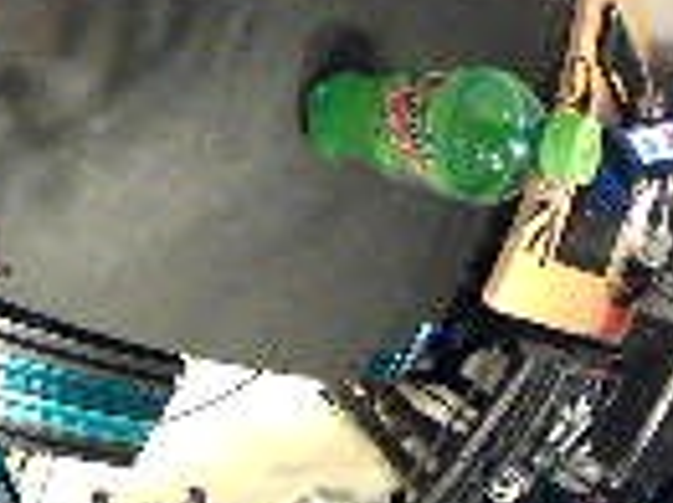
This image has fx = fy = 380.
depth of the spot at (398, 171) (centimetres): 25.1
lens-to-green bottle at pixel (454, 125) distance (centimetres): 19.2
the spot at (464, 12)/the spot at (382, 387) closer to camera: spot at (464, 12)
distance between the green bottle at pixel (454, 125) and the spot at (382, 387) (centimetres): 166.4
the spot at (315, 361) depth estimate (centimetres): 44.4
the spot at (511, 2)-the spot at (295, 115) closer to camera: spot at (295, 115)
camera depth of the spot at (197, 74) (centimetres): 26.7
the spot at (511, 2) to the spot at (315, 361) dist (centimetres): 51.4
